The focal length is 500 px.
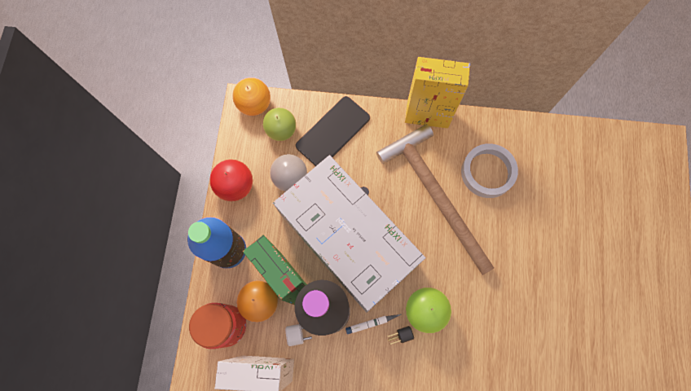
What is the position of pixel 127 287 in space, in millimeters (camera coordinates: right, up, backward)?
(-626, -265, -1422)

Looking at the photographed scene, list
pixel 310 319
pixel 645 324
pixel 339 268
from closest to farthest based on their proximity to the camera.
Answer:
pixel 310 319
pixel 339 268
pixel 645 324

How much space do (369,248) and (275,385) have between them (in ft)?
0.833

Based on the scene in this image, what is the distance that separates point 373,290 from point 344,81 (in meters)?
1.045

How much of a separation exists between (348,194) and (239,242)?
0.667 feet

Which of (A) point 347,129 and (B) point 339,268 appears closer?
(B) point 339,268

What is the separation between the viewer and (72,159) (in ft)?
3.597

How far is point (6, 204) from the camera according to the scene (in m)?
0.910

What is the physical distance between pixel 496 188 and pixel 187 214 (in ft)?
3.766

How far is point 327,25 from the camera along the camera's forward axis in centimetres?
138.0

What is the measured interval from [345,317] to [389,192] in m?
0.310

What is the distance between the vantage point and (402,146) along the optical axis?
919 millimetres

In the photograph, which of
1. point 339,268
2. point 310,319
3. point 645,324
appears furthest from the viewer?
point 645,324

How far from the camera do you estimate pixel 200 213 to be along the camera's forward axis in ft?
5.582

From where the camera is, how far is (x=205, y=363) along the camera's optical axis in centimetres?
85.0

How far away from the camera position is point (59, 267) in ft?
3.574

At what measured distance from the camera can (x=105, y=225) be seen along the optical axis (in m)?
1.266

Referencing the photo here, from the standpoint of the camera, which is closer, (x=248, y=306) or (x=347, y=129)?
(x=248, y=306)

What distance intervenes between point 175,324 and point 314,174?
1019 mm

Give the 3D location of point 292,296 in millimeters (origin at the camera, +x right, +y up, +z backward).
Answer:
(-80, -153, -751)

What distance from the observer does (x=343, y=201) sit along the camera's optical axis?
830 millimetres

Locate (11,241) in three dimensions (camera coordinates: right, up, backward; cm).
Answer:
(-62.9, -8.7, -93.2)

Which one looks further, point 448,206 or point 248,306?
point 448,206
